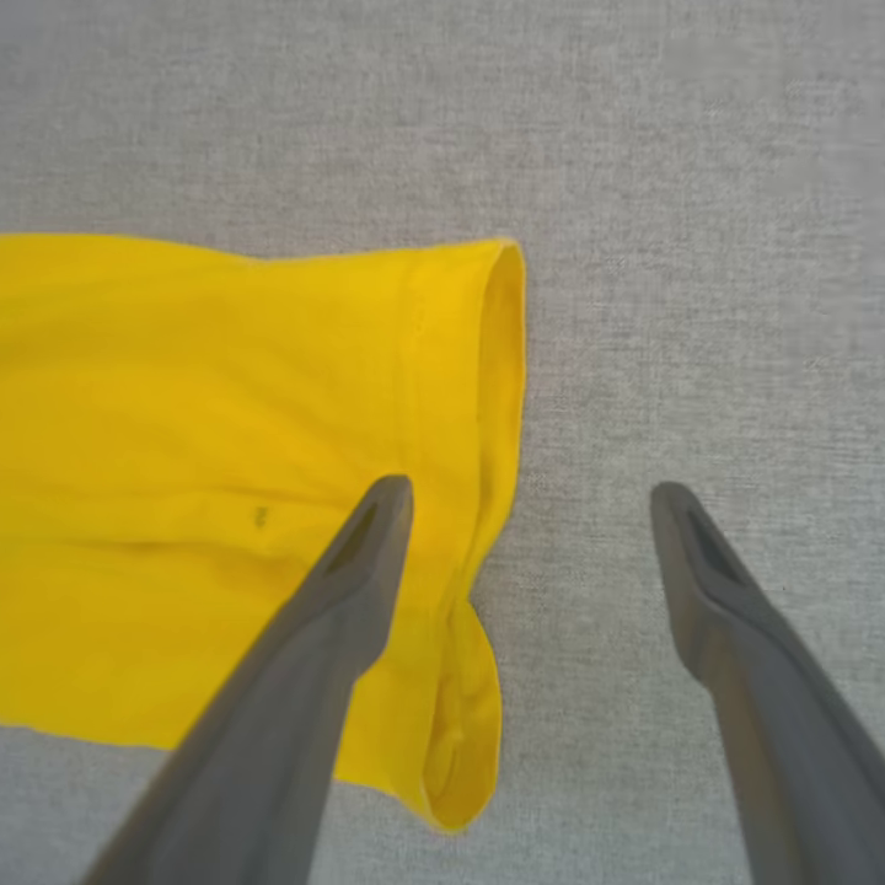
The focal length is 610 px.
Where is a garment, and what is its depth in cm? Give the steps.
Position in the image: (68, 428)
Edges: (113, 742), (123, 238)
Size in pixels = sqrt((123 - 113)^2 + (742 - 238)^2) = 504 px
Real size ≈ 12.6 cm
Distance = focal length * real size / size in pixels = 610 * 12.6 / 504 = 15.2 cm
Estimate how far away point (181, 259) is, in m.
0.142
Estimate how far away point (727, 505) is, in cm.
14.5
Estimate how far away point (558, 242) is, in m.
0.149
